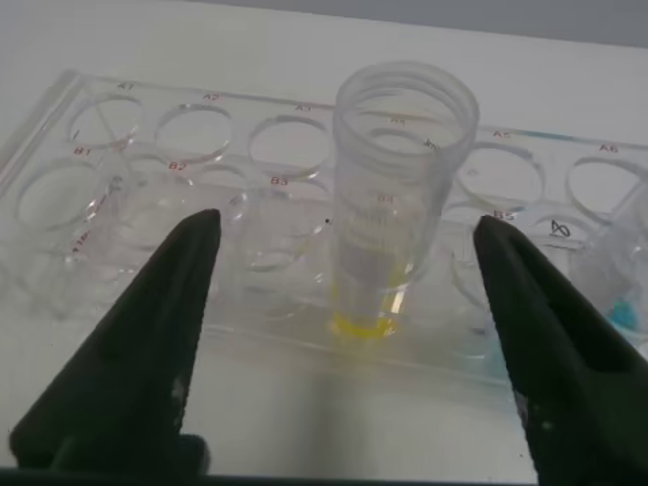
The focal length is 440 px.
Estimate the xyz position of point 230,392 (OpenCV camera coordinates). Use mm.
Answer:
(-39, 62, 180)

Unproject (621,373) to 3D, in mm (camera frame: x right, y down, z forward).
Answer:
(51, 22, 76)

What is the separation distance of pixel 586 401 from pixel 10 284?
0.769 feet

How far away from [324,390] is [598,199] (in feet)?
0.594

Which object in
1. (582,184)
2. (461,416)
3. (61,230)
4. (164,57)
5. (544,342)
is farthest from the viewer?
(164,57)

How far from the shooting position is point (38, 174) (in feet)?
0.789

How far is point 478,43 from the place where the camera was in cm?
31.3

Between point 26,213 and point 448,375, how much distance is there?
226mm

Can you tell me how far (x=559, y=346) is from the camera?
0.082m

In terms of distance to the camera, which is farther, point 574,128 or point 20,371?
point 574,128

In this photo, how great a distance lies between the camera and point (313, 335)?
0.634ft

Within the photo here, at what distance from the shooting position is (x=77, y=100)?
0.899 ft

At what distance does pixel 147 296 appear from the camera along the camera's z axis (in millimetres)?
85

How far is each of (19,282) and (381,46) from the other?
0.870ft

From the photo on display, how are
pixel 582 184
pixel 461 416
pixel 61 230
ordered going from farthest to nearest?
pixel 582 184 > pixel 61 230 > pixel 461 416

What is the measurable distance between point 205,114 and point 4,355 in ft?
0.550

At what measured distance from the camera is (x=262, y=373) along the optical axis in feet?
0.607

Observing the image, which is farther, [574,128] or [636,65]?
[636,65]

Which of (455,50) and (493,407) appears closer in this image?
(493,407)

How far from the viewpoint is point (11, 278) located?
205 millimetres

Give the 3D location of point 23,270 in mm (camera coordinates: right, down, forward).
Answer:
(-147, 14, 208)

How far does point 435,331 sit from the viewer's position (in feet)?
0.630
